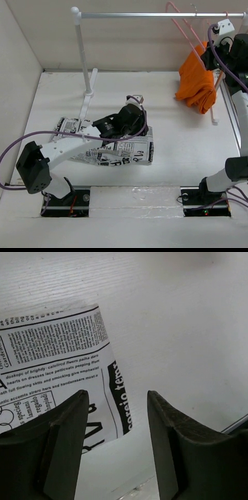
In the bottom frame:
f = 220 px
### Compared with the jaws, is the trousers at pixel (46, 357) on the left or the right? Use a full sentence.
Compared with the jaws, the trousers at pixel (46, 357) is off to the left.

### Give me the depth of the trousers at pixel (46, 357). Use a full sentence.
Measured from the camera, the trousers at pixel (46, 357) is 26.6 cm away.

